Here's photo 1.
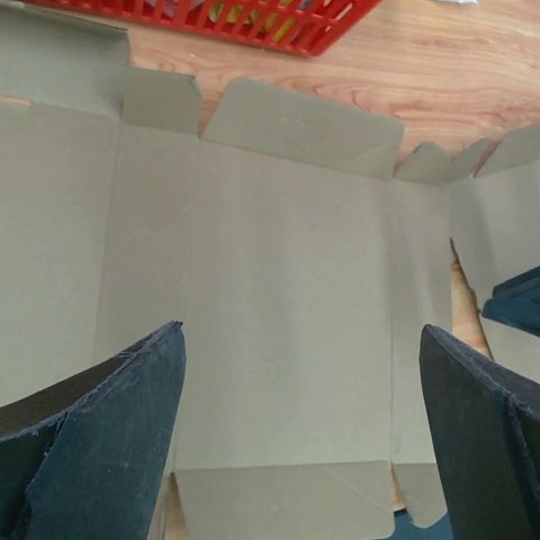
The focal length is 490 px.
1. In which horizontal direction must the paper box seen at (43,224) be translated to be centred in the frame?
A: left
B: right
B
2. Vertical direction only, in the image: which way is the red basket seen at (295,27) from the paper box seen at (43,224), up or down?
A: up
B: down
A
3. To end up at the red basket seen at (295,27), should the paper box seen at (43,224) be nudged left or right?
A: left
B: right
B
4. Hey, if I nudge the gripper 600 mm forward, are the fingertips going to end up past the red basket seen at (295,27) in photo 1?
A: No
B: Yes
B
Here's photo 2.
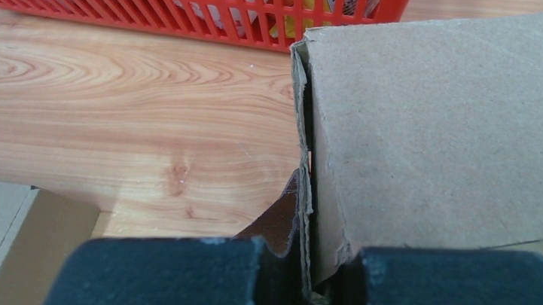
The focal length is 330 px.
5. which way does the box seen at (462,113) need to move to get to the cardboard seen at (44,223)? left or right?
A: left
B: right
A
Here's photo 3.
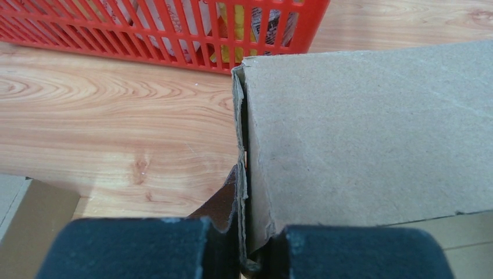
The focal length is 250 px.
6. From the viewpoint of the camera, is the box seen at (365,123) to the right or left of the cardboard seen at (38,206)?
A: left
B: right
B
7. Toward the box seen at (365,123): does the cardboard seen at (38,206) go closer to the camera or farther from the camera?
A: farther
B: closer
B
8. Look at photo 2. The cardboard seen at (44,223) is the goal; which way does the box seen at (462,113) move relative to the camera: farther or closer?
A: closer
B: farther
B
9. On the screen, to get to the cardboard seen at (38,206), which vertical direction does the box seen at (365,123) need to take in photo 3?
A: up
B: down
B
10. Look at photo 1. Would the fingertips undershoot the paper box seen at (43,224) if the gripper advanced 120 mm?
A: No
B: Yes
B
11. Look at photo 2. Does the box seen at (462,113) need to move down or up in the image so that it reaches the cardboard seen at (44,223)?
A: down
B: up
A
